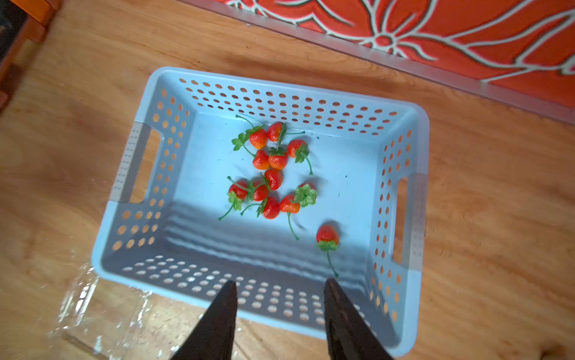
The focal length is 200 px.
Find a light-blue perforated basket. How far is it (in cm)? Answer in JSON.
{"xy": [164, 248], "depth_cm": 26.9}
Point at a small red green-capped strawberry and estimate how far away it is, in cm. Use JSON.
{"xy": [326, 236], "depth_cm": 24.6}
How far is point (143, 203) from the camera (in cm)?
23.6
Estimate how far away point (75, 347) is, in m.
0.260
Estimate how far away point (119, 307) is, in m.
0.265
